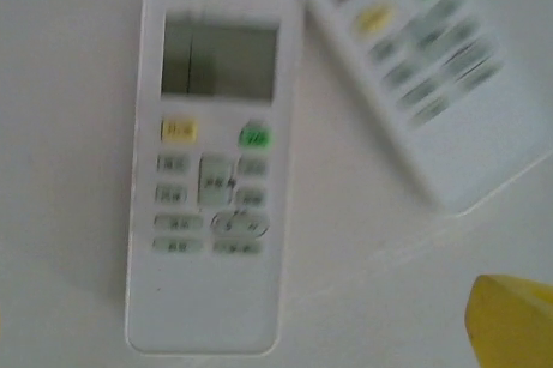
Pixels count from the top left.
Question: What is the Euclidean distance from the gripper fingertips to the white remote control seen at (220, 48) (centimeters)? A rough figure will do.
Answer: 9 centimeters

